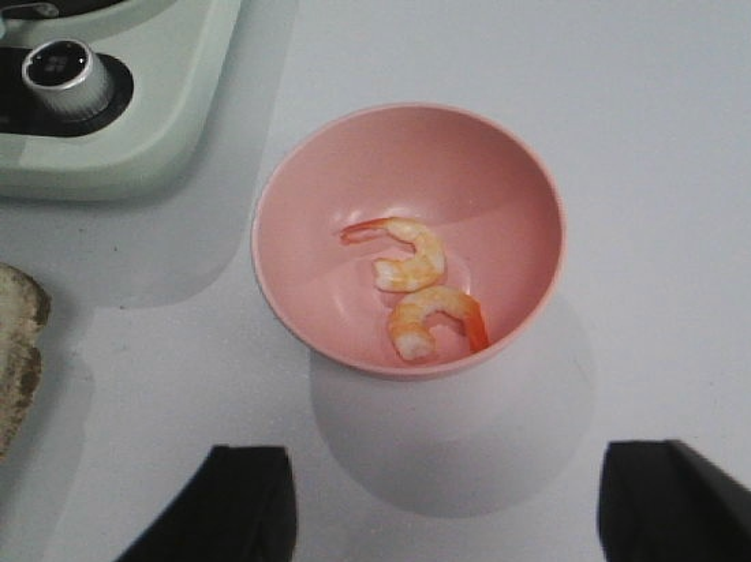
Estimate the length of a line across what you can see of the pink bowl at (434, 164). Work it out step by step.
True size ~ 13.3 cm
Opposite edges: (264, 190), (554, 287)
Size in the image = sqrt((554 - 264)**2 + (287 - 190)**2) = 306 px
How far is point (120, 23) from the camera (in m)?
0.336
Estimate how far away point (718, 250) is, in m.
0.349
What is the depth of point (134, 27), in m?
0.335
